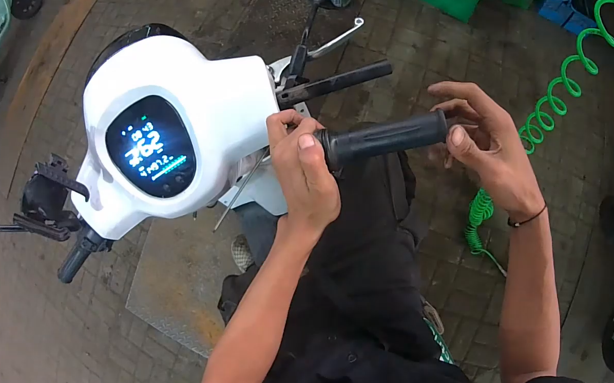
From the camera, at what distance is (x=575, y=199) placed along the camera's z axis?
1127mm

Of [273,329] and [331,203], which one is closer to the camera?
[331,203]

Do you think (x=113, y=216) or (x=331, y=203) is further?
(x=113, y=216)

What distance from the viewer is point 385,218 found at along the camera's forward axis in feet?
1.727

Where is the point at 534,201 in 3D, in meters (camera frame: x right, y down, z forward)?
(0.225, 0.013, 0.255)

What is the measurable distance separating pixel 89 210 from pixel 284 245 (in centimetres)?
29.2

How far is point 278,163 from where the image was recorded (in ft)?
1.107

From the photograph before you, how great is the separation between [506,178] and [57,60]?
281.9cm

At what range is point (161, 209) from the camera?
0.394m

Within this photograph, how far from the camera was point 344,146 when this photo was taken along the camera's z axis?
310 mm

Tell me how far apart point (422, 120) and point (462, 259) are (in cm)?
119.6

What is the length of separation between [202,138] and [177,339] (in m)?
1.367

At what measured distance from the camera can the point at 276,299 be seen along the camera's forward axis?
0.357 meters

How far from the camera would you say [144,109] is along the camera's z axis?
34.9 cm

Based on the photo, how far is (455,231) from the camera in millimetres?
1282

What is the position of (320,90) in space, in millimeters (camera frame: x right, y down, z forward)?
(17, -128, 391)

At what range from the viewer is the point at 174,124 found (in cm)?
36.4

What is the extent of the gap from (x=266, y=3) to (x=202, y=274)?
4.828 ft

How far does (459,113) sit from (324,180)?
0.166 metres

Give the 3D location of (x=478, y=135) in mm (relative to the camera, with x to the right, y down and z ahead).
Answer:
(194, -60, 317)
